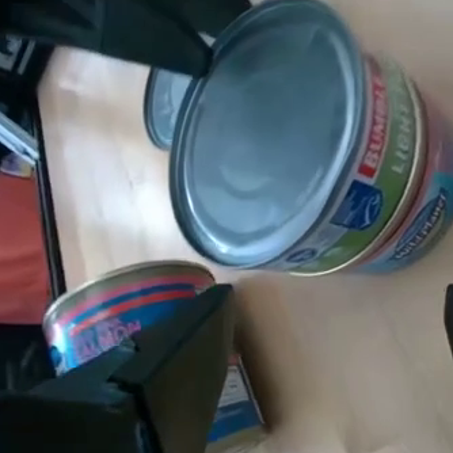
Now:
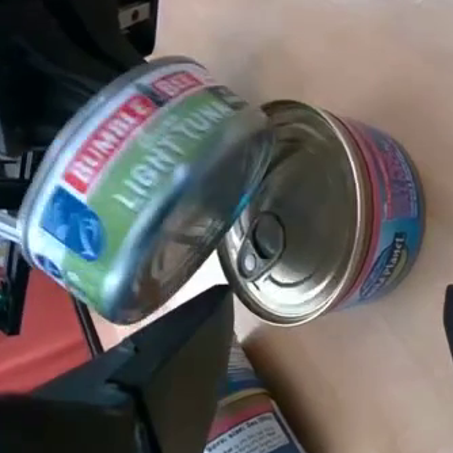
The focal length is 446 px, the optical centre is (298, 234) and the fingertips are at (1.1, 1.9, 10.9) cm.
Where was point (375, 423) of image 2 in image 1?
[339, 397]
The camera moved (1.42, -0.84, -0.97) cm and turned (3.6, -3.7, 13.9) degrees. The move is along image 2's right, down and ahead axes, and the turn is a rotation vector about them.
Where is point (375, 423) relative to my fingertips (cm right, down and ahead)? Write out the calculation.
Same point in image 1: (339, 397)
Lens distortion: small
Corrected for the turn = (339, 397) rotated by (-3.6, 3.7, -13.9) degrees = (412, 412)
Disparity in x = 412 - 375 = 37 px
Pixels from centre = 412 - 298 = 114 px
Depth = (focal length * move right - pixels from centre * move ahead) / disparity = (446 * 1.42 - 114 * (-0.97)) / 37 = (633.32 - (-110.58)) / 37 = 743.9 / 37 = 20.1 cm
Right of the camera = (x - centre x) * depth / focal length = (375 - 298) * 20.1 / 446 = 3.5 cm
Down from the camera = (y - centre y) * depth / focal length = (423 - 234) * 20.1 / 446 = 8.5 cm
Offset = (right, down, depth) - fingertips = (3.5, 8.5, 20.1) - (1.1, 1.9, 10.9) = (2.4, 6.6, 9.2) cm
Between the fingers? no
